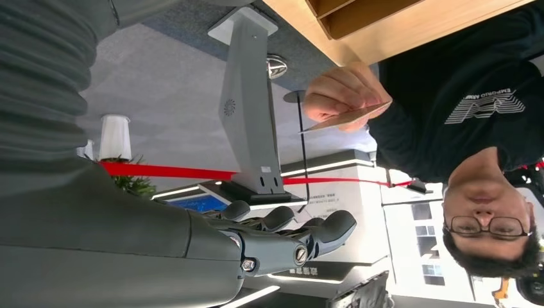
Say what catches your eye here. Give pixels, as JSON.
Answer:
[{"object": "ID card", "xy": [346, 117]}]

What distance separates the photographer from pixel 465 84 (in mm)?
662
